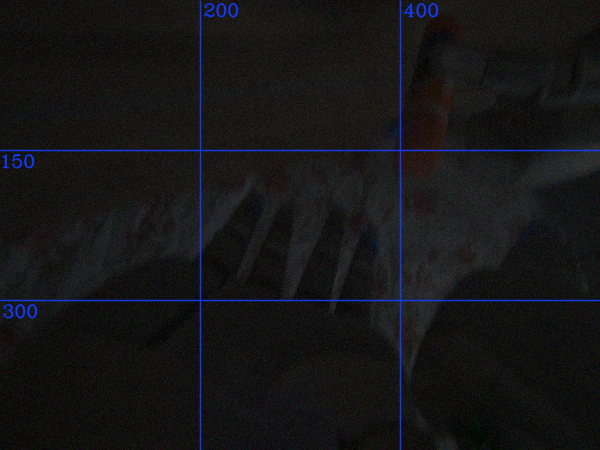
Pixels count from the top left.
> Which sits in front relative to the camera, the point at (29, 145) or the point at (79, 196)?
The point at (29, 145).
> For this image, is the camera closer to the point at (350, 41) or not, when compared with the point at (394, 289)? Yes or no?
Yes.
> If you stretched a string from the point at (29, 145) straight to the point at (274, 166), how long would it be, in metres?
Roughly 0.350 metres.
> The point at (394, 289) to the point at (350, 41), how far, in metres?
Roughly 0.455 metres.
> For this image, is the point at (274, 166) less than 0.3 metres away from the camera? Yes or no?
No.
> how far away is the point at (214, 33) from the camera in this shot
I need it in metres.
Roughly 0.233 metres.
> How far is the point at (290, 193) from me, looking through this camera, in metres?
Roughly 0.589 metres.
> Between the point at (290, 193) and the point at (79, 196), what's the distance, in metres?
Roughly 0.327 metres.
